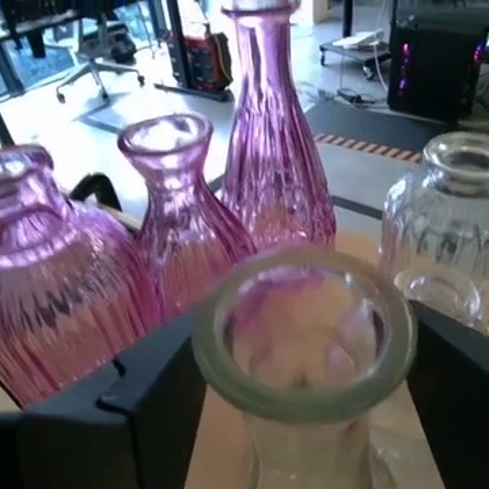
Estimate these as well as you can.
Query: Is the smaller pink bottle vase at (193,238) sitting left or right of the fingertips?
Result: Left.
Query: How far must you still advance to be level with the smaller pink bottle vase at (193,238)?
Result: 7 centimeters.
Query: How far forward until the jaws are level with the tall pink ribbed vase at (275,189)?
Result: 12 centimeters.
